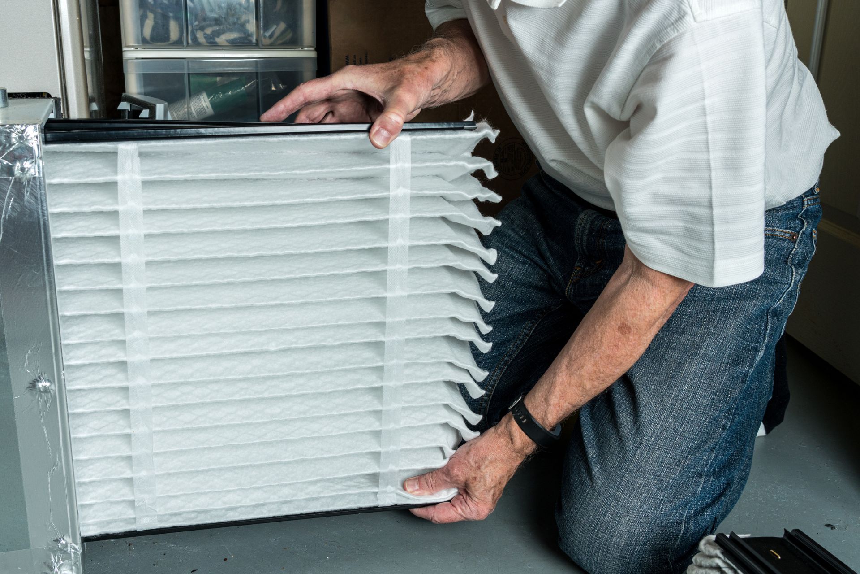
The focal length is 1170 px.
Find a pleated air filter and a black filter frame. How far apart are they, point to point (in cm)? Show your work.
Pleated air filter: at (265, 321), depth: about 110.3 cm
Black filter frame: at (212, 129), depth: about 101.8 cm
Difference across the image: about 17.2 cm
Depth difference = 110.3 - 101.8 = 8.5 cm
Total distance = sqrt(difference across the image^2 + depth difference^2) = sqrt(17.2^2 + 8.5^2) = 19.2 cm
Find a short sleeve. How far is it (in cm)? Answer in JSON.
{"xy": [697, 154], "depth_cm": 108.9}
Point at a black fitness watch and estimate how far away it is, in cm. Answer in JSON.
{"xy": [533, 425], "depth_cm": 127.9}
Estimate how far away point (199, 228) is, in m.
1.040
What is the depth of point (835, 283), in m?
1.849
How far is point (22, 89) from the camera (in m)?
1.091
